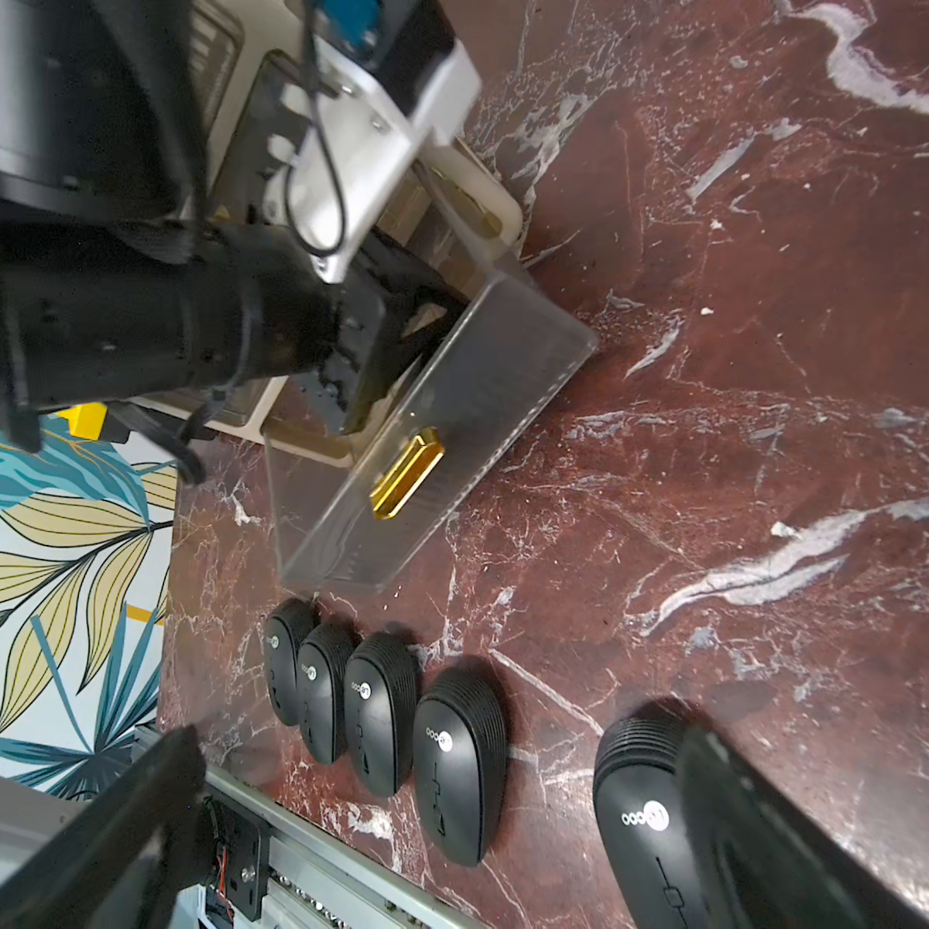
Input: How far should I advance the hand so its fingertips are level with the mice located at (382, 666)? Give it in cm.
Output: ~19.2 cm
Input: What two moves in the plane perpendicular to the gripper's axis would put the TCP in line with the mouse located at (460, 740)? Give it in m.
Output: 0.013 m to the right and 0.174 m down
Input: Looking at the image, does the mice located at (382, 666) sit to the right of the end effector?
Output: no
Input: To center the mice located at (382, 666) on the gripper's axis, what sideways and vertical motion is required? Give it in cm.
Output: 3.6 cm to the left and 18.5 cm down
